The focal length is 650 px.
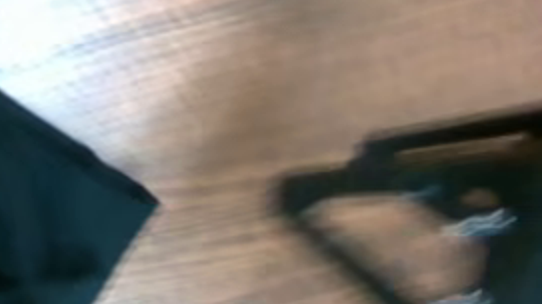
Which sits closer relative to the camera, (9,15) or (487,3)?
(9,15)

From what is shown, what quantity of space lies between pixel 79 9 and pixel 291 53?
12.2cm

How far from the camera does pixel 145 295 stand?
339mm

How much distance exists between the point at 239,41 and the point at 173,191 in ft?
0.29

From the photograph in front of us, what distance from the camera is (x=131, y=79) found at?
12.83 inches

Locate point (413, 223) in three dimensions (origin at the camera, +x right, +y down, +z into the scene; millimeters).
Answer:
(84, 44, 424)

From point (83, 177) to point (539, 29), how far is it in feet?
1.04

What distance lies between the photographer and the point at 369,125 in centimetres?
40.2

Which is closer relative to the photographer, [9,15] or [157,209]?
[9,15]

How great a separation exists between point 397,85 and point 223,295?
0.533 ft

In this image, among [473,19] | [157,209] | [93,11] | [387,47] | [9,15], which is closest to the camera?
[9,15]

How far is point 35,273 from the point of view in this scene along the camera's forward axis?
0.31 m

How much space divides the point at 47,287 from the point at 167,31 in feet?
0.47

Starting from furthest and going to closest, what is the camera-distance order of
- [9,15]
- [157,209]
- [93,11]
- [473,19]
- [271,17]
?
1. [473,19]
2. [271,17]
3. [157,209]
4. [93,11]
5. [9,15]

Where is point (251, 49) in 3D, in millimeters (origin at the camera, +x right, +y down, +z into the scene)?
(-12, -56, 359)

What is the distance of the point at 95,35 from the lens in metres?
0.32

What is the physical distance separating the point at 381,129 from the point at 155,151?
143 mm

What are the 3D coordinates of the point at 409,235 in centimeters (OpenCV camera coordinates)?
(8.2, 5.1, 42.4)

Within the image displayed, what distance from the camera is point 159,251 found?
34.1 cm

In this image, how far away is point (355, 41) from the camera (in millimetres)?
392

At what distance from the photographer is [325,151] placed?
0.39 meters

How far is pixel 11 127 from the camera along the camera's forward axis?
0.30 m

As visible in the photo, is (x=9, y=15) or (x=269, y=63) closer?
(x=9, y=15)
